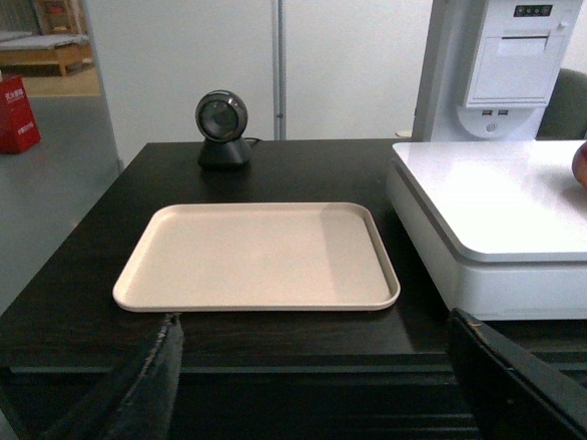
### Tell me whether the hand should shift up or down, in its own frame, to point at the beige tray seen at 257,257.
It's down.

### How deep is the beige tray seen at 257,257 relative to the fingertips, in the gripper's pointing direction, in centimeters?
Roughly 32.9 centimeters.

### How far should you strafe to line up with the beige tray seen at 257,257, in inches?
I'd say 1.1 inches to the left.

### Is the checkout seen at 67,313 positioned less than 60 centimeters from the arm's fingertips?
yes

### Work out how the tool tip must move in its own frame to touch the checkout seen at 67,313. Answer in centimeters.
Go 22.3 centimeters to the left, 21.4 centimeters down and 23.7 centimeters forward.

